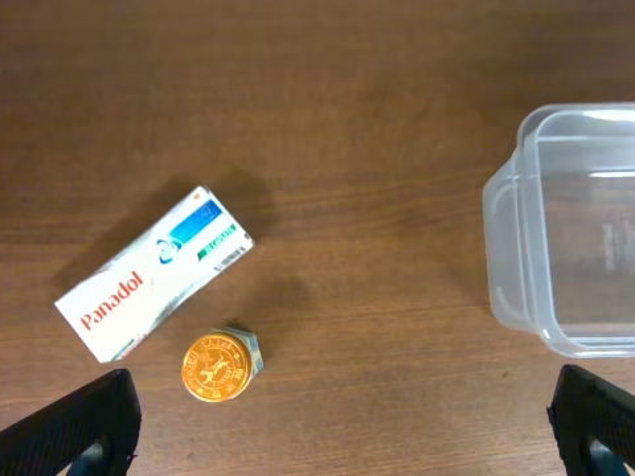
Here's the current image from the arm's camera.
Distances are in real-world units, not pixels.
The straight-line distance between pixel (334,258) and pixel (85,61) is 9.8 inches.
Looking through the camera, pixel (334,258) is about 12.3 inches away.
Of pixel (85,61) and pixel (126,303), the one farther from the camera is pixel (85,61).
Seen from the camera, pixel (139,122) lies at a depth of 13.2 inches.
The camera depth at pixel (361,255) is 12.2 inches.
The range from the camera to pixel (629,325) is 11.6 inches.
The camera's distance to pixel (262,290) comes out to 12.2 inches.
